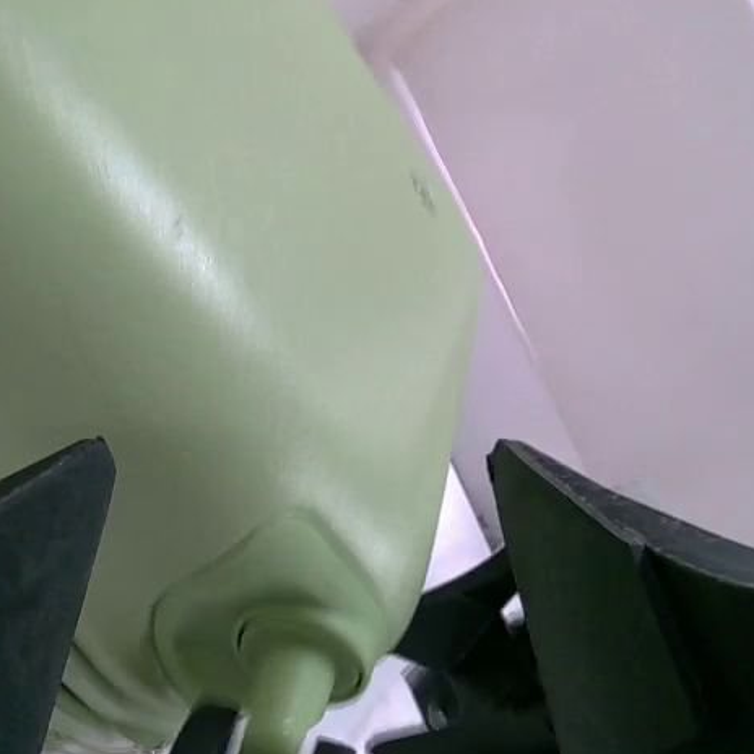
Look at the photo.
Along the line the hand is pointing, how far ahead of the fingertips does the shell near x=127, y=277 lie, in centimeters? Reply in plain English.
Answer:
In the gripper's forward direction, the gap from the tips to the shell near x=127, y=277 measures 4.5 cm.
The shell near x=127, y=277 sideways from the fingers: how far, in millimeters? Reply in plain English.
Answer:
Lining my fingers up with the shell near x=127, y=277 takes a sideways move of 46 mm to the left.
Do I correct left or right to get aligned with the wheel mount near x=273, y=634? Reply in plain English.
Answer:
Relative to the end effector, the wheel mount near x=273, y=634 falls on the left.
